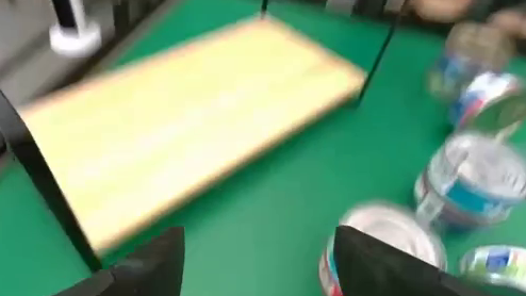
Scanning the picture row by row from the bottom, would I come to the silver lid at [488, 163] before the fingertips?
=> No.
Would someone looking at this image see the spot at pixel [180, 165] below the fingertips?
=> No.
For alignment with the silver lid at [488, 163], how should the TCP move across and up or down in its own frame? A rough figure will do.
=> Right by 25 centimeters; down by 4 centimeters.
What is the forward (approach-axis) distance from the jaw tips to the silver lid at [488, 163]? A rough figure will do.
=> About 23 centimeters.
